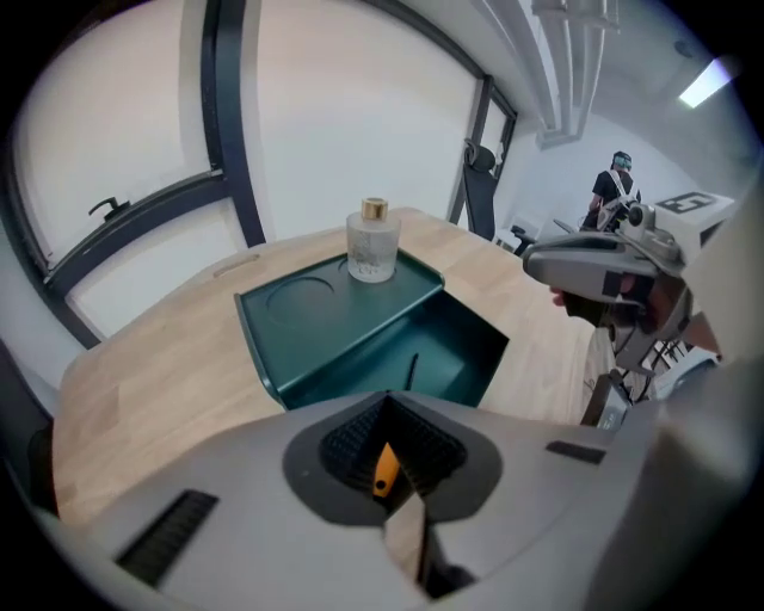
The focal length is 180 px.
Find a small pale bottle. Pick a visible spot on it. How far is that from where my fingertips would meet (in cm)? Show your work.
Where the fingertips would meet: pixel (394, 387), depth ≈ 11.0 cm
Small pale bottle: pixel (373, 234), depth ≈ 18.8 cm
Forward = object depth − fingertip depth = 18.8 − 11.0 = 7.8 cm
Right of the fingertips ≈ -1.7 cm
Down from the fingertips ≈ -13.0 cm
Straight-line distance = √(forward² + right² + down²) = √(7.8² + (-1.7)² + (-13.0)²) = 15.3 cm
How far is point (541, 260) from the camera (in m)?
0.106
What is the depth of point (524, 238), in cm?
102.8
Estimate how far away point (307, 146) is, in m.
0.547
